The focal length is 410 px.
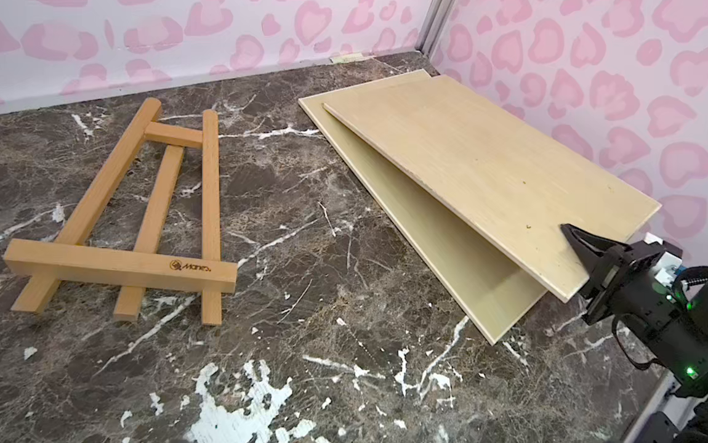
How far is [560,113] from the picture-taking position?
29.10 inches

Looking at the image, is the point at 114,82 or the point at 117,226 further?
the point at 114,82

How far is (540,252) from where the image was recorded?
47.4 centimetres

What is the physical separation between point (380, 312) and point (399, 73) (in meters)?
0.486

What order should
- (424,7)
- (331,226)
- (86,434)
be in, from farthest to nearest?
(424,7), (331,226), (86,434)

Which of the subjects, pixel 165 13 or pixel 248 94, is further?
pixel 248 94

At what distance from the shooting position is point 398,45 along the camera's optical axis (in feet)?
2.881

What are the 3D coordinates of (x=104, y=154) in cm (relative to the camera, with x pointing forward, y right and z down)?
(53.1, -29.6, -7.5)

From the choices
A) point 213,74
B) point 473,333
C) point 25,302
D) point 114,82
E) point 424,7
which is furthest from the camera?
point 424,7

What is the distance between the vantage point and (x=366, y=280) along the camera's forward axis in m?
0.521

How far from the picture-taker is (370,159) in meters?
0.635

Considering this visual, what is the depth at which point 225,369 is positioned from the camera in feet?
1.392

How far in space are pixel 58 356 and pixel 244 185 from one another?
25.6 cm

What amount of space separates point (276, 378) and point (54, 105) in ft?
1.394

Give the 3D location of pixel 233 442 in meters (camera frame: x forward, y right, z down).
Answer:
(0.389, -0.108, 0.189)

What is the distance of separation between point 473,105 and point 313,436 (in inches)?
22.40

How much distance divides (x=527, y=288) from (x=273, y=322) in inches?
14.00

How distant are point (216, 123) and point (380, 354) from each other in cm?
34.4

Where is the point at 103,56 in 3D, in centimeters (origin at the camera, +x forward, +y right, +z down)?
(58.3, -32.6, -20.3)

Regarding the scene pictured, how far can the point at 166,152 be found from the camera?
1.755 ft

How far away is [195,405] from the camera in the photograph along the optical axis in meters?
0.400

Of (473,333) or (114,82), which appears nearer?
(473,333)

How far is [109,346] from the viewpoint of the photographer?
41.2cm
